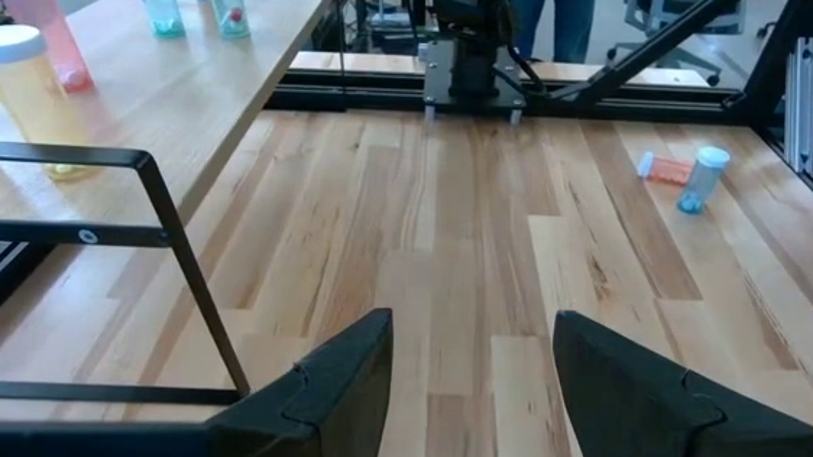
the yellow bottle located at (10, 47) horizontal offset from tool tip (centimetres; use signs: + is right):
-18.0
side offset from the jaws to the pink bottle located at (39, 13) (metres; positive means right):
-0.234
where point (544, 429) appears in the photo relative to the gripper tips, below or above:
below
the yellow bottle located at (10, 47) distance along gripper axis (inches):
4.1
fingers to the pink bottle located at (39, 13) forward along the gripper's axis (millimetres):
191
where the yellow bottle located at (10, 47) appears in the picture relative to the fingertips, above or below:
above
